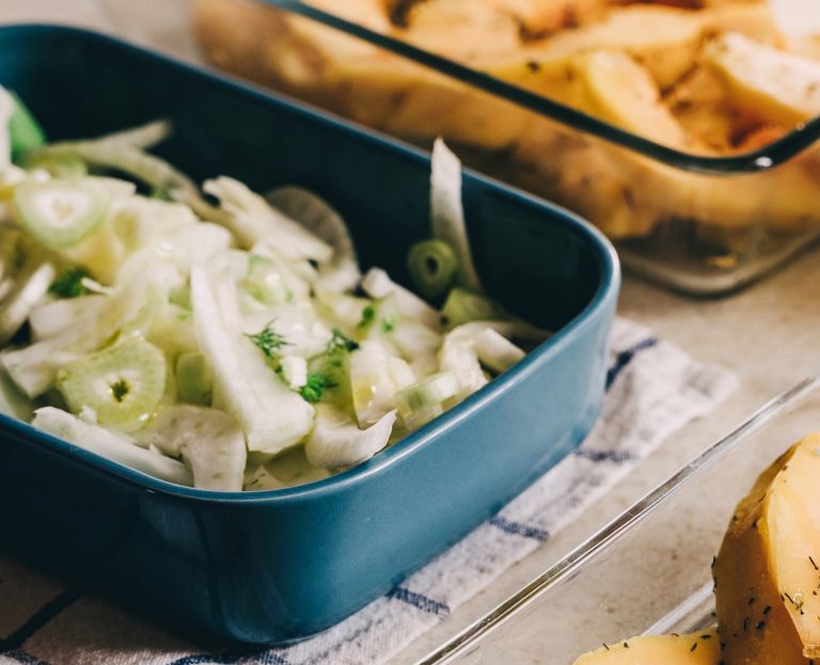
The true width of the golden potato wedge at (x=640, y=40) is 2.6 centimeters.
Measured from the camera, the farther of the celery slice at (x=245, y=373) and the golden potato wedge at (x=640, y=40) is the golden potato wedge.
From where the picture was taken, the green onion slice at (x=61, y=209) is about 55.2 centimeters away.
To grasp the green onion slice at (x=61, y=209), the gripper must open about 2.7 centimeters.
